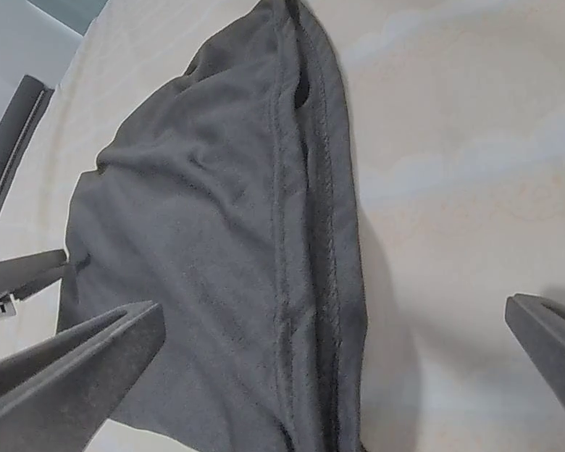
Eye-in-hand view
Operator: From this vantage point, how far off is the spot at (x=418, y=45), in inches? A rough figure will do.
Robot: 6
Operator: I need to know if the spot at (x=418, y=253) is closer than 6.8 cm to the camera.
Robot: nope
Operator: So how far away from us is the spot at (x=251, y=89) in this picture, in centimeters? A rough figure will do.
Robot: 21
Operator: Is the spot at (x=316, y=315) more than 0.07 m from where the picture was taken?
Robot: yep
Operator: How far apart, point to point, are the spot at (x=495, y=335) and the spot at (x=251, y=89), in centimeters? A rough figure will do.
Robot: 18
